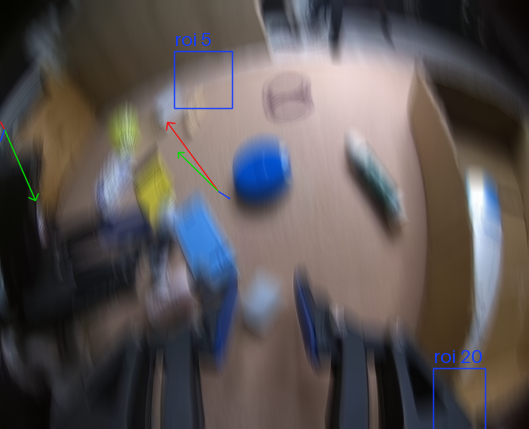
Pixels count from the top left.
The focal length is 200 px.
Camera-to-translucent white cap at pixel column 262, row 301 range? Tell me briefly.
5.3 inches, roughly.
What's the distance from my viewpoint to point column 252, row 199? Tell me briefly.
The camera is 6.7 inches from point column 252, row 199.
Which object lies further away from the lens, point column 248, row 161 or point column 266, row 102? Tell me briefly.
Farther: point column 266, row 102
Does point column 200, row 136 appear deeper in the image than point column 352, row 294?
Yes.
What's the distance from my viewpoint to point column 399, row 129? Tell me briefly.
5.9 inches or so.
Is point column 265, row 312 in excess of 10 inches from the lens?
No.
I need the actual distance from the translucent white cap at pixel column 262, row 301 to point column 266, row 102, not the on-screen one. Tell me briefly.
Around 8.4 inches.
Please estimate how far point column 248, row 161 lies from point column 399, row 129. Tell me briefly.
My estimate is 6.0 inches.
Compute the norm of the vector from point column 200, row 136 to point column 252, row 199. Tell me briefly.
About 4.8 inches, straight-line.
